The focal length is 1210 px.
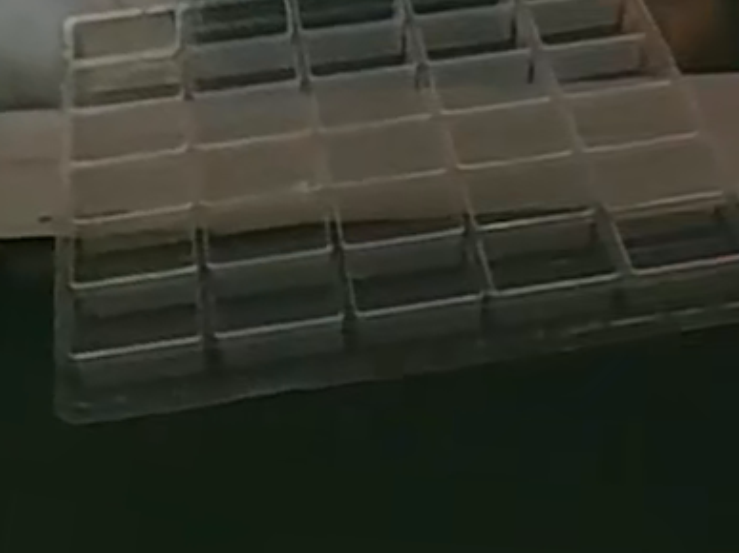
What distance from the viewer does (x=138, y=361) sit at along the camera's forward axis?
48.5 cm

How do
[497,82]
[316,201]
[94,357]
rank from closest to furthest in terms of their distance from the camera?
[94,357] → [316,201] → [497,82]

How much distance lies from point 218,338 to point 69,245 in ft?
0.269

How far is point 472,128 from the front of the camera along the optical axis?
1.819 ft

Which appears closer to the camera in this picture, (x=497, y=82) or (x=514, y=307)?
(x=514, y=307)

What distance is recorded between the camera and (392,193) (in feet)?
1.717

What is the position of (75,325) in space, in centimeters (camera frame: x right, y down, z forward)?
(-11.8, 2.0, 48.7)

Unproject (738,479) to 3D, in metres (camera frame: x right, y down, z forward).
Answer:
(0.263, 0.145, 0.859)

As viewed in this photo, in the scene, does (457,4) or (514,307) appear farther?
(457,4)

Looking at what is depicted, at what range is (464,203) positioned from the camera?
0.519 metres

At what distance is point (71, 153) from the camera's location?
55.7 centimetres

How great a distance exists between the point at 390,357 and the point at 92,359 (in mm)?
120

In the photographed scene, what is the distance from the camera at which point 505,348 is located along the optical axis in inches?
19.84

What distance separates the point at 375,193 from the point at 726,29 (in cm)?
124.6

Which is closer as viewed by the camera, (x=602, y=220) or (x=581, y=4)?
(x=602, y=220)

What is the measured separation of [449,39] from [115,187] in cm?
19.9

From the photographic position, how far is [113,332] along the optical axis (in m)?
0.484

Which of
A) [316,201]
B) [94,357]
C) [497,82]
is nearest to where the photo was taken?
[94,357]

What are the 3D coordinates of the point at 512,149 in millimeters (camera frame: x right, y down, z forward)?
(65, -58, 550)

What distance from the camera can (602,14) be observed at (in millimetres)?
631

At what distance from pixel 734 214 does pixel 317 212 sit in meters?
0.180

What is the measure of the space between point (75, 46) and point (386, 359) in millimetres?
234

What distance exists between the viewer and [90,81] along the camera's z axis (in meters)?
0.593
